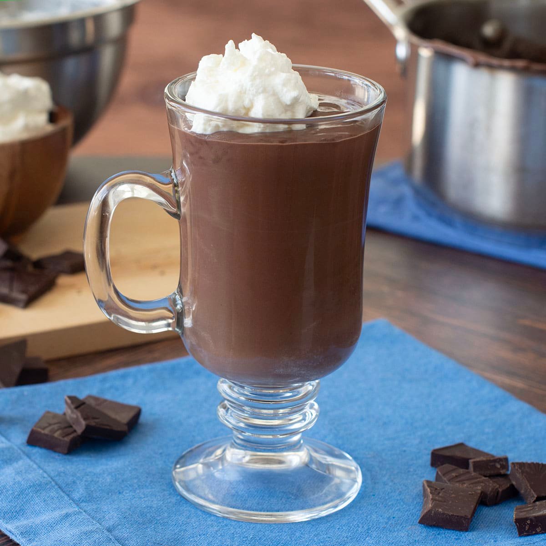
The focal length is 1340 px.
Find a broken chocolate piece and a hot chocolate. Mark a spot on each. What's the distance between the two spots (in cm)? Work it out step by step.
Broken chocolate piece: pixel (448, 505), depth ≈ 45.7 cm
Hot chocolate: pixel (273, 246), depth ≈ 43.9 cm
Gap in the image plane ≈ 10.6 cm
Depth gap = 45.7 - 43.9 = 1.8 cm
Total distance = sqrt(gap in the image plane^2 + depth gap^2) = sqrt(10.6^2 + 1.8^2) = 10.8 cm
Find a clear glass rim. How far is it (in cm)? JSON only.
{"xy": [284, 121], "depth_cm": 41.7}
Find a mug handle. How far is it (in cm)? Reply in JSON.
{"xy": [101, 250], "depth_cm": 46.5}
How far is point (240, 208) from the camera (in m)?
0.437
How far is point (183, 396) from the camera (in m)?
0.534
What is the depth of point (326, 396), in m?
0.539
